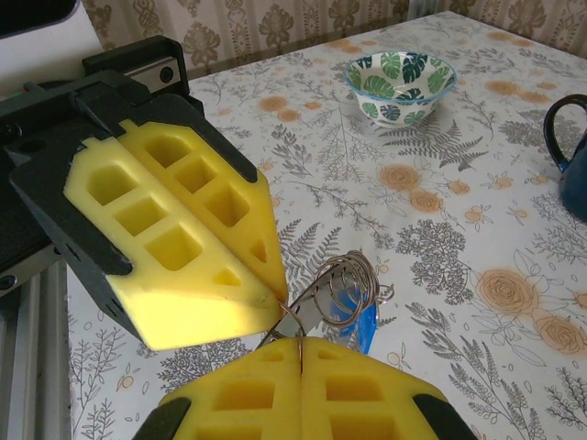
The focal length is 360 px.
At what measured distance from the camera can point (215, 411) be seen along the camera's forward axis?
0.060 metres

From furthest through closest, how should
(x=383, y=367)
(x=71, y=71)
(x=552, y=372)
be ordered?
1. (x=552, y=372)
2. (x=71, y=71)
3. (x=383, y=367)

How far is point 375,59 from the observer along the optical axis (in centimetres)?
44.1

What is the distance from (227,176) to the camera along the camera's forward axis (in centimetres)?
10.2

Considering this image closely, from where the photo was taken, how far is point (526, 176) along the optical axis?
1.145 ft

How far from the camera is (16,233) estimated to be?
10.9 centimetres

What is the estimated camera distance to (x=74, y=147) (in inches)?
3.72

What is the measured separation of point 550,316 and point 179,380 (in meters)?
0.261

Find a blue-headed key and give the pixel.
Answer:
(365, 327)

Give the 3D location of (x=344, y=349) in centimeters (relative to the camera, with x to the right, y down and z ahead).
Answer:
(1.1, 3.0, 8.2)

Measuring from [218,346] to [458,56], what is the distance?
54.3 cm

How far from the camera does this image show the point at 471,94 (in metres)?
0.463

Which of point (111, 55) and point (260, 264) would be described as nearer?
point (260, 264)

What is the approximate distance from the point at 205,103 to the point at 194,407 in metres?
0.498

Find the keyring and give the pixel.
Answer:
(356, 275)

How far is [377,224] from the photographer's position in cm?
32.2

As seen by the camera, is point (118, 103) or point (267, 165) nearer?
point (118, 103)

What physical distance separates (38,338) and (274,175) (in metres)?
0.249

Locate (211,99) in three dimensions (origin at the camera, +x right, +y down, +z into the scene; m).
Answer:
(-0.121, -0.172, 0.509)
